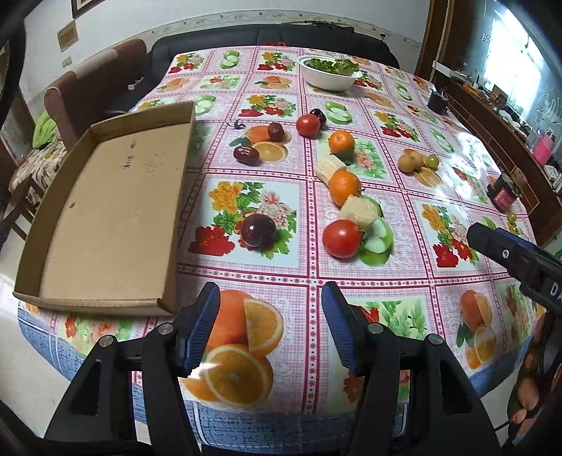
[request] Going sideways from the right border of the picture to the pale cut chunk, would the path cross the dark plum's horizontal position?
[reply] no
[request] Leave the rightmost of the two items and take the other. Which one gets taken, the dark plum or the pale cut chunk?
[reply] the dark plum
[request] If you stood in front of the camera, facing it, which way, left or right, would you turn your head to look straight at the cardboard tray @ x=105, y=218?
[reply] right
